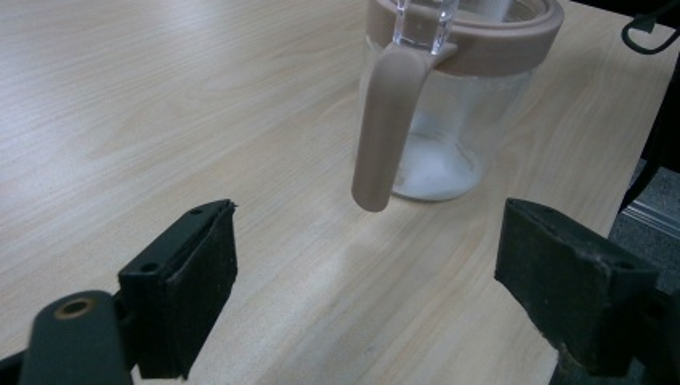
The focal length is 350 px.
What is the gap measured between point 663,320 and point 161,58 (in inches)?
12.63

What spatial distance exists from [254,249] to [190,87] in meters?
0.151

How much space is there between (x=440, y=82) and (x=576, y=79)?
0.778ft

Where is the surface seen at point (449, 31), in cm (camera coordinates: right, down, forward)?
(3.7, -5.5, 11.8)

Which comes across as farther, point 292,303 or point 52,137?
point 52,137

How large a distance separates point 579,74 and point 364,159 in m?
0.276

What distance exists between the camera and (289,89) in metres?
0.259

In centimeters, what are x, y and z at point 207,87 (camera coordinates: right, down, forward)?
(-9.6, -7.7, 25.2)

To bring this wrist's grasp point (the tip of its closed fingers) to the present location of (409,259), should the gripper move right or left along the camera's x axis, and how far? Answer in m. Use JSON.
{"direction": "right", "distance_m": 0.024}

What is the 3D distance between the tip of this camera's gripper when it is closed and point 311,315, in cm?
5.8

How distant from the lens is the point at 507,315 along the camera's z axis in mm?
150

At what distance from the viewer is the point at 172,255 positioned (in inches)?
2.64

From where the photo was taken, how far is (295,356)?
133 millimetres

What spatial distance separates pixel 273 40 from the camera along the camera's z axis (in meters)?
0.309

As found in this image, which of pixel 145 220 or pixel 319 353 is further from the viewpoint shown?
pixel 145 220

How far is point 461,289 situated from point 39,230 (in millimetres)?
199

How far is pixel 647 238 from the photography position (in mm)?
917

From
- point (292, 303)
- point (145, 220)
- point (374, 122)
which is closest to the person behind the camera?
point (374, 122)

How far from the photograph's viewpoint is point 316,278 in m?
0.156

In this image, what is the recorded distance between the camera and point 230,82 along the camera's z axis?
0.849 feet

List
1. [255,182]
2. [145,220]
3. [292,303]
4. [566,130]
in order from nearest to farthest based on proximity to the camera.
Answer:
1. [292,303]
2. [145,220]
3. [255,182]
4. [566,130]

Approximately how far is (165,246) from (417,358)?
0.107m

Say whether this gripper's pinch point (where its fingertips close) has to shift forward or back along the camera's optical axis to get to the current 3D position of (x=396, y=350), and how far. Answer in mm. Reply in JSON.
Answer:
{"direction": "forward", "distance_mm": 23}

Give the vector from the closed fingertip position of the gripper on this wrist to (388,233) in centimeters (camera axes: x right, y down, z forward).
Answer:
(1.5, 1.3, 6.2)

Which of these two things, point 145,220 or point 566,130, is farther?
point 566,130

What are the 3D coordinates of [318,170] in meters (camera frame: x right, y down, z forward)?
(-0.013, -0.013, 0.202)

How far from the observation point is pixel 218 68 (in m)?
0.272
